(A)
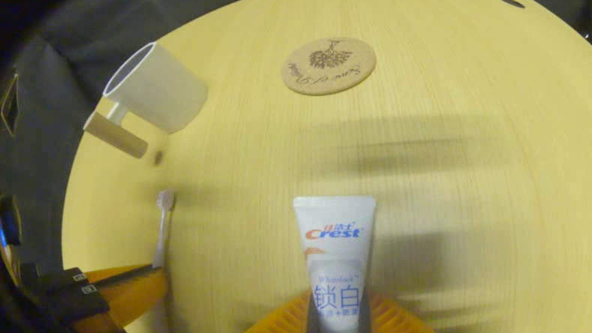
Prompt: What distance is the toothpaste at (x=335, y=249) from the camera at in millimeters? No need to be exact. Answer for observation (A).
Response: 110

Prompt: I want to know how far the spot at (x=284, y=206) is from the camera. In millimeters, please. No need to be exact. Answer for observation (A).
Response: 153

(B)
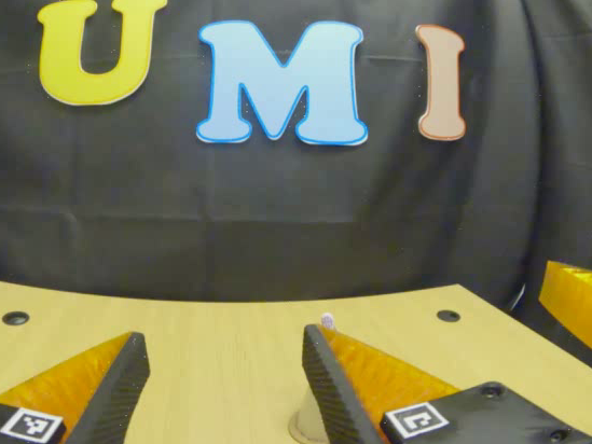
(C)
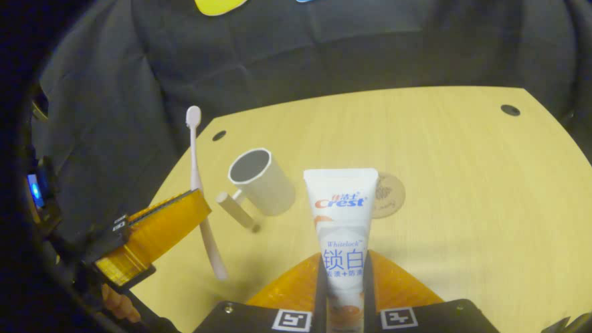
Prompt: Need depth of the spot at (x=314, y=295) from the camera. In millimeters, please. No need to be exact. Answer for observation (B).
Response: 822

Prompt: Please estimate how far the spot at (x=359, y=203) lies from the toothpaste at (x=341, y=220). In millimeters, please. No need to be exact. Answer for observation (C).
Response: 15

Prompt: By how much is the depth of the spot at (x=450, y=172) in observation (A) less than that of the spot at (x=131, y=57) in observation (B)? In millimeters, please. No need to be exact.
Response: 451

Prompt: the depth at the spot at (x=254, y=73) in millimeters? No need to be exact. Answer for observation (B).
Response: 633

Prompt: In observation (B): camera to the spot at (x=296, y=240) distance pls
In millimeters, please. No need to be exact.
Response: 764

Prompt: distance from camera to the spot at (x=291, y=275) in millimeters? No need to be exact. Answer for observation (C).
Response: 113

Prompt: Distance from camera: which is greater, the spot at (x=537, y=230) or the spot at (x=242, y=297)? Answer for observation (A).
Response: spot at (x=242, y=297)

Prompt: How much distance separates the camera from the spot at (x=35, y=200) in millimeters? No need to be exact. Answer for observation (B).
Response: 596

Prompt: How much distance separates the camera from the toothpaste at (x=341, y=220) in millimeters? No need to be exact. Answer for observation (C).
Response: 116

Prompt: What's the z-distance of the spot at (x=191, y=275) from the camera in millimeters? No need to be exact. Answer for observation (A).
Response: 160

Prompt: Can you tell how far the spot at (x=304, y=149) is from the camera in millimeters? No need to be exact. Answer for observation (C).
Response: 426

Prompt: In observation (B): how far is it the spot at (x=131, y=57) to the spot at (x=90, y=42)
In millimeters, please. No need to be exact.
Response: 107

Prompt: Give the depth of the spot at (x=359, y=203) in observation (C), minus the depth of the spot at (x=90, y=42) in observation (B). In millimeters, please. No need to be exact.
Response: -425

